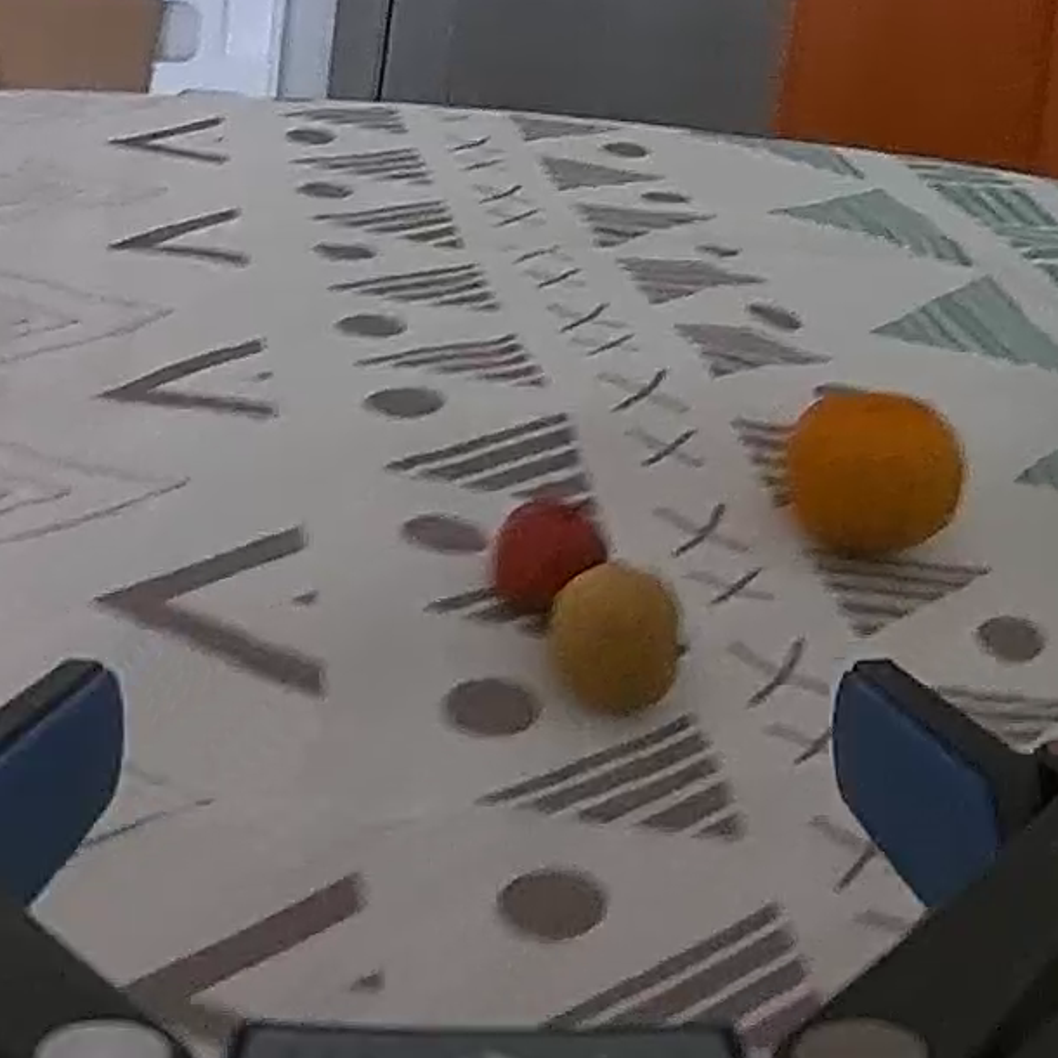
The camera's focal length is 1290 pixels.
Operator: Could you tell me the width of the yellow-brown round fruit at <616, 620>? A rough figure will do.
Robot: That'd be about 1 inch.
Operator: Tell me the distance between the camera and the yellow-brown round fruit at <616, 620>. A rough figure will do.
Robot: Approximately 9 inches.
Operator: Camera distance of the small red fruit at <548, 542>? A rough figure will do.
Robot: About 10 inches.
